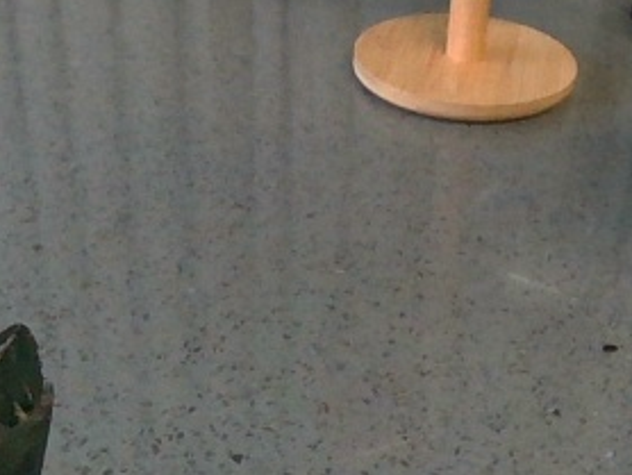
- the surface at (301, 167) depth estimate: 43.5 cm.
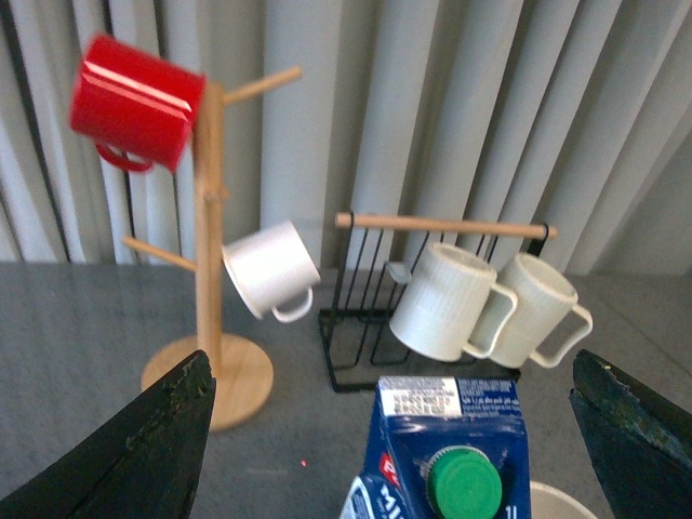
- the surface at (298, 258) depth estimate: 37.5 cm.
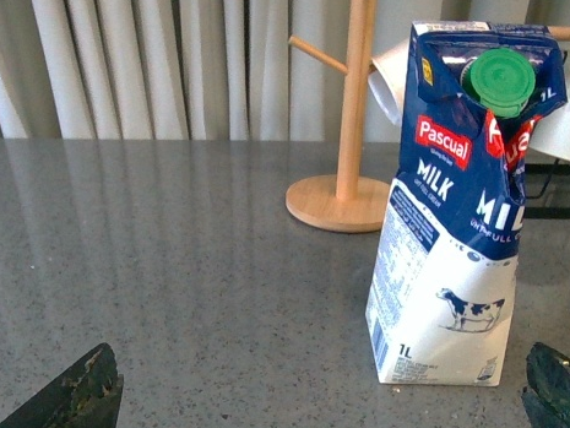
- the surface at (79, 288) depth estimate: 38.3 cm.
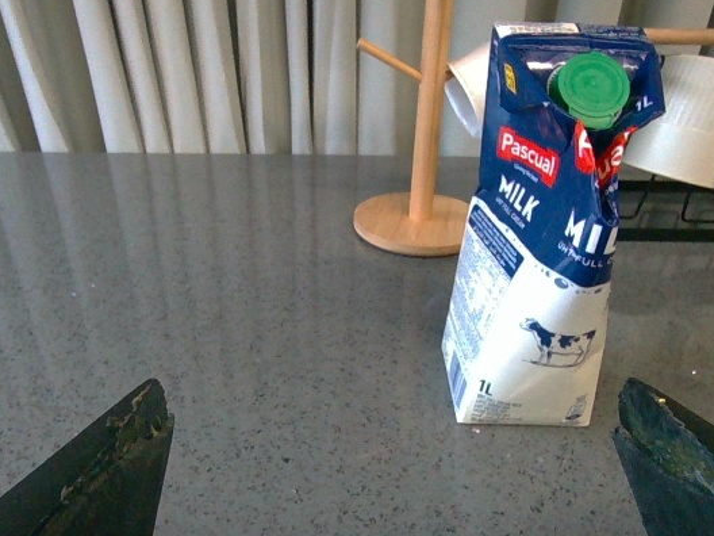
- the surface at (680, 477) depth estimate: 8.2 cm.
